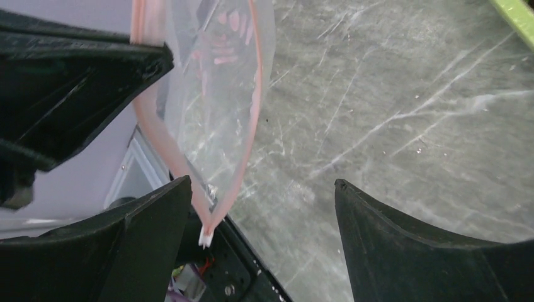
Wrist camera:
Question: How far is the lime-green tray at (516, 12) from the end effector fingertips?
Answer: Distance is 0.168 m.

